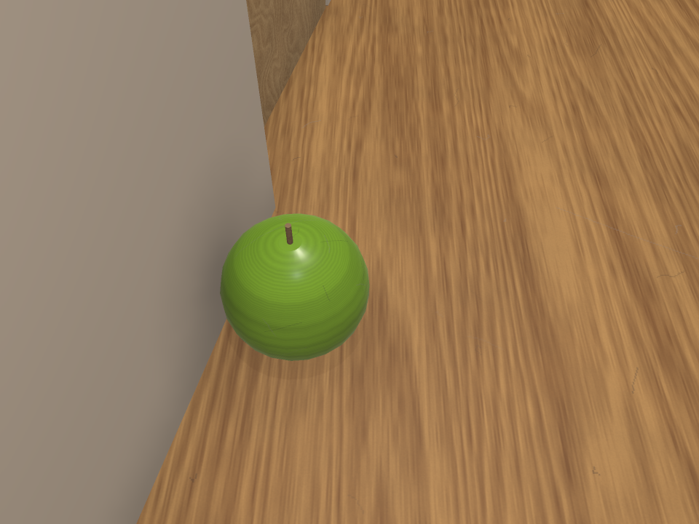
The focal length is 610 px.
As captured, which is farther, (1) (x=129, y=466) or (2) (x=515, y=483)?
(2) (x=515, y=483)

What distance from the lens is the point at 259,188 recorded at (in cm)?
31.1

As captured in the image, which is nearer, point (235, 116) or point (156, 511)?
point (156, 511)

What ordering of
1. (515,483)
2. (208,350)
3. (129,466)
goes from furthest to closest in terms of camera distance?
(208,350) → (515,483) → (129,466)

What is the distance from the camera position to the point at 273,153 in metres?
0.373

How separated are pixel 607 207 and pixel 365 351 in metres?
0.165

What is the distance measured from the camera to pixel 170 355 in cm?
24.1

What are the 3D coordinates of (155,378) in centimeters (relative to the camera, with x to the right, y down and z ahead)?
(-7.3, 4.4, 23.2)

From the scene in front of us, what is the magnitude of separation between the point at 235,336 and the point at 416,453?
0.100 metres

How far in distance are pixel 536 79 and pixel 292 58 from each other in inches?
6.54

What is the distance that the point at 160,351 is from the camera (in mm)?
232

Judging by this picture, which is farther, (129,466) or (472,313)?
(472,313)

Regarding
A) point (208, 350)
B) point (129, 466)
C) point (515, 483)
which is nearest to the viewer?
point (129, 466)

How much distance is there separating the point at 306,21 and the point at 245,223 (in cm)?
18.3

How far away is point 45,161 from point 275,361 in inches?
6.18

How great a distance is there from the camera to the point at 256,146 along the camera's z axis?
0.969ft

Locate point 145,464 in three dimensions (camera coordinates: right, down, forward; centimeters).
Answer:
(-7.9, 7.8, 23.7)

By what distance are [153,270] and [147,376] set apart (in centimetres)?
4.1

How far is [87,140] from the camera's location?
163 millimetres

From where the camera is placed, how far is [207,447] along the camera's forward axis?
25.8 centimetres

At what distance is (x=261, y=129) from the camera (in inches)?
11.74

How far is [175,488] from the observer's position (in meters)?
0.247

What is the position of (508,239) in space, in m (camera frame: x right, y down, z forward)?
(0.085, -0.012, 0.329)
